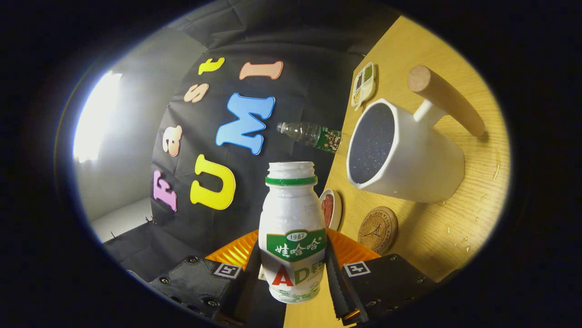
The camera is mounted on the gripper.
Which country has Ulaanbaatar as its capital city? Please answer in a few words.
Mongolia
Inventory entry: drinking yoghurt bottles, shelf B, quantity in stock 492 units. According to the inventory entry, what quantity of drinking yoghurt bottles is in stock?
492 units
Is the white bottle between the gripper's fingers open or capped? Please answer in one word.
Open
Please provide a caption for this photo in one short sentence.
A gripper and a white bottle appear before colourful letters and a mug on a wooden surface.
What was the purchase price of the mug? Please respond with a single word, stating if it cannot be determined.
Unknown
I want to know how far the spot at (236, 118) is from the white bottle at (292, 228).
Going straight from the spot at (236, 118) to the white bottle at (292, 228) covers 81.1 cm.
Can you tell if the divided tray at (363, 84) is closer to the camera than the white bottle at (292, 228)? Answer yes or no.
no
